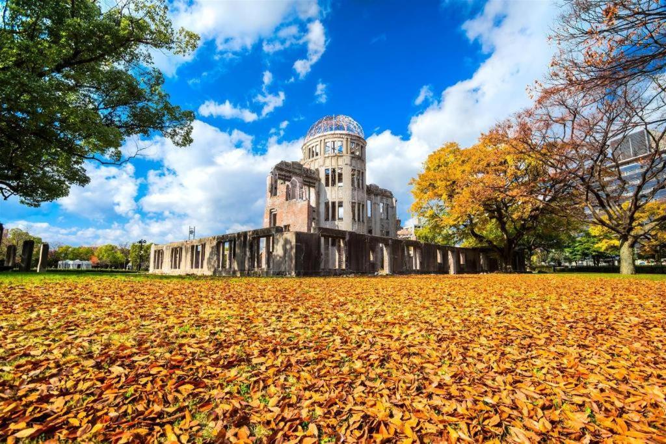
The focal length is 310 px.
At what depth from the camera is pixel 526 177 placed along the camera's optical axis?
78.1 ft

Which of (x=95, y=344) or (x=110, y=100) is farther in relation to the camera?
(x=110, y=100)

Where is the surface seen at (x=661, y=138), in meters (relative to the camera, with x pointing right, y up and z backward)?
(15.13, 3.87, -14.47)

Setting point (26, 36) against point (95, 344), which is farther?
point (26, 36)

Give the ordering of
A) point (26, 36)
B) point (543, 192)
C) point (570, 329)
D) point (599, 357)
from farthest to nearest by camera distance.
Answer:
point (543, 192) → point (26, 36) → point (570, 329) → point (599, 357)

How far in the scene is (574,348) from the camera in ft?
13.8

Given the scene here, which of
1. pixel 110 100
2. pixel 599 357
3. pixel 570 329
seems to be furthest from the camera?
pixel 110 100

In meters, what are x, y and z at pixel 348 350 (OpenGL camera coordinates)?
(0.19, -1.64, -3.99)

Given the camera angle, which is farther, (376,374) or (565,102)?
(565,102)

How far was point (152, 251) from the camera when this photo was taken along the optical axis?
30656 millimetres

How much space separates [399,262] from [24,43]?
2141cm

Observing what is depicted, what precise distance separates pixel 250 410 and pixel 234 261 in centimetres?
1743

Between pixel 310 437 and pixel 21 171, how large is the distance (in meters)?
23.5

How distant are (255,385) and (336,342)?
1.46 meters

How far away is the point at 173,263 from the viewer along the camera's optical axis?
26.5 meters

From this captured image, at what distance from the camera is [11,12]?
494 inches

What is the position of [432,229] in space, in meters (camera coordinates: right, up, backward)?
(9.00, -0.65, -28.30)

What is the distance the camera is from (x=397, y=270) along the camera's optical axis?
71.3 ft

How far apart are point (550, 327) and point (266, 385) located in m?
4.73

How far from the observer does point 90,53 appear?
14609 mm

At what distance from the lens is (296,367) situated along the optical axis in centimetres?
346

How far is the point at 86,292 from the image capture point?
782 centimetres

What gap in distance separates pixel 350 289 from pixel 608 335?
6121 millimetres
